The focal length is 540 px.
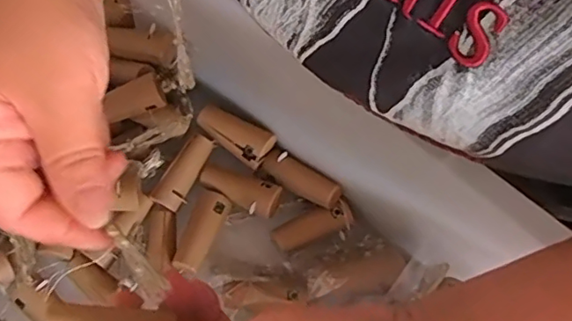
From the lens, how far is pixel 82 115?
0.200 m

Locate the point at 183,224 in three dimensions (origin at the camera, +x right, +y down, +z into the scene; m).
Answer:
(-0.063, 0.040, 0.331)

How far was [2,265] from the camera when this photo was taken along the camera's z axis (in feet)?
0.968

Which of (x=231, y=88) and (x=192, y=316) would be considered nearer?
(x=192, y=316)

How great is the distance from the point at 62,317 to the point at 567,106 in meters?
0.189

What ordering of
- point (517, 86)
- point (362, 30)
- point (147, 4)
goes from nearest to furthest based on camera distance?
point (517, 86) < point (362, 30) < point (147, 4)

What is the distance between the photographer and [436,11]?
18.8cm

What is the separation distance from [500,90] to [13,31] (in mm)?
172

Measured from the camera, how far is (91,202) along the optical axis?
20.2 cm

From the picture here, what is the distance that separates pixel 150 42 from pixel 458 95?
200mm

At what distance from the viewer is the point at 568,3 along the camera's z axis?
0.531ft

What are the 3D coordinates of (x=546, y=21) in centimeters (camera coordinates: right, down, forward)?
(7.6, -4.1, 16.7)

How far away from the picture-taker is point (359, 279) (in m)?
0.316

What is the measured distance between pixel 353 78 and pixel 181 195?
6.00 inches

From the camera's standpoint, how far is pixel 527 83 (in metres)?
0.184

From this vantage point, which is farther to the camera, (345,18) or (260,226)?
(260,226)

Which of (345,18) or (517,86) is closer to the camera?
(517,86)

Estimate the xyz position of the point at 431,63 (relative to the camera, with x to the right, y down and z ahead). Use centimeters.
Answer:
(5.1, -3.4, 19.7)

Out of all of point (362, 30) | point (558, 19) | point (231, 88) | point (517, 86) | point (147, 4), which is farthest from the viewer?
point (231, 88)

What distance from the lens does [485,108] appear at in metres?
0.199

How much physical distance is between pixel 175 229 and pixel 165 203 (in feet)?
0.057

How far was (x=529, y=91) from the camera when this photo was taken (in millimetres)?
186
